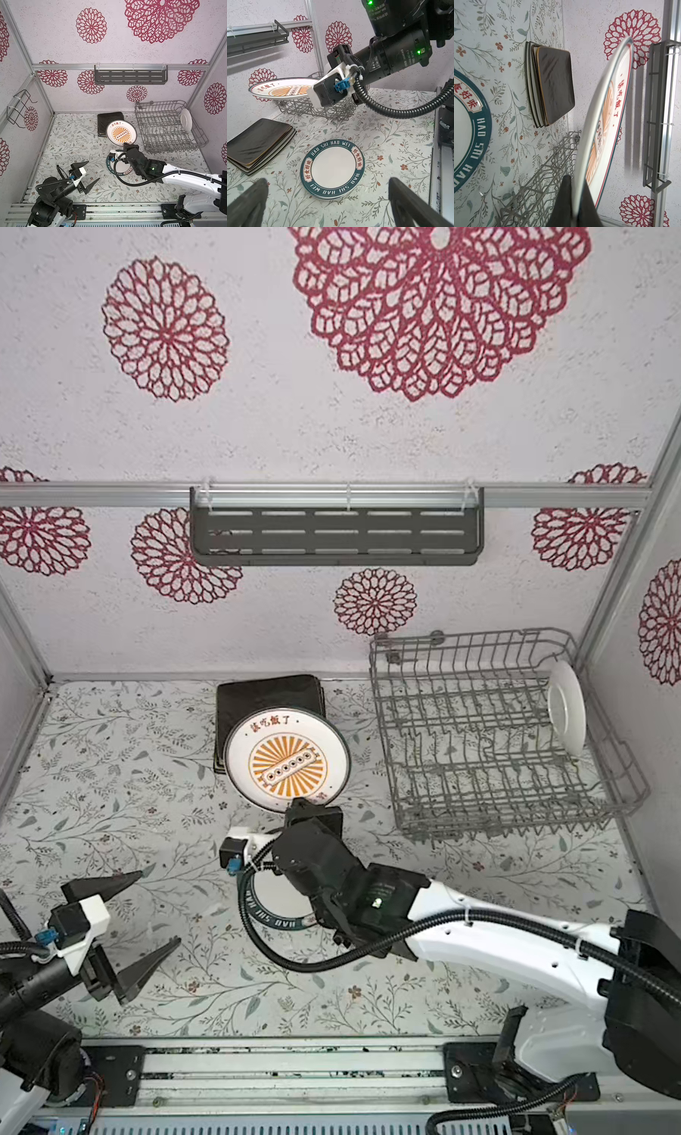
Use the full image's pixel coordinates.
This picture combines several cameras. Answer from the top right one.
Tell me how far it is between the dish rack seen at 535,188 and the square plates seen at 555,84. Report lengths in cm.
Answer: Around 31.4 centimeters.
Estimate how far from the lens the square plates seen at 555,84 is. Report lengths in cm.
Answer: Around 40.4 centimeters.
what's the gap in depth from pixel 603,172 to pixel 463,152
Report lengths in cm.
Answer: Around 3.5 centimeters.
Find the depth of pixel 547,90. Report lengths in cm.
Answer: Around 36.4 centimeters.
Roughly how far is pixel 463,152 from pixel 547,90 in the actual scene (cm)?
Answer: Around 22.0 centimeters.
